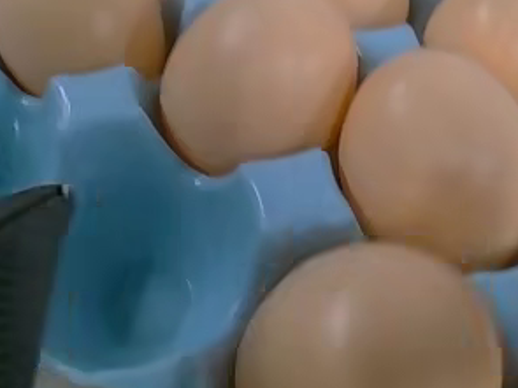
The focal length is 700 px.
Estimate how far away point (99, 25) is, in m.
0.157
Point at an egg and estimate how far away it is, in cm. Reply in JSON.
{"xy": [369, 353], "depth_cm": 10.7}
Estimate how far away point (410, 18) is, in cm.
19.1
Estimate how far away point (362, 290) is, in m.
0.110
